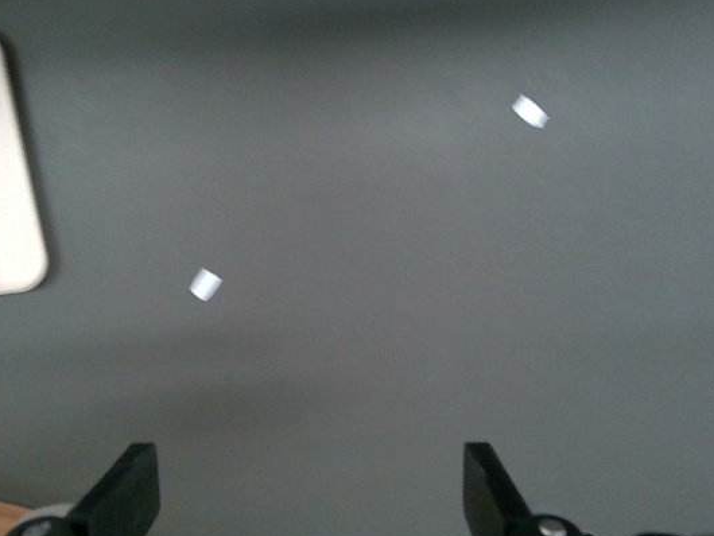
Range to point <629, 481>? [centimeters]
59.3
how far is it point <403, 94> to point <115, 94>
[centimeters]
29.1
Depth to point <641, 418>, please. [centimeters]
58.3
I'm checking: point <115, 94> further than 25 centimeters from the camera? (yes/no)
yes
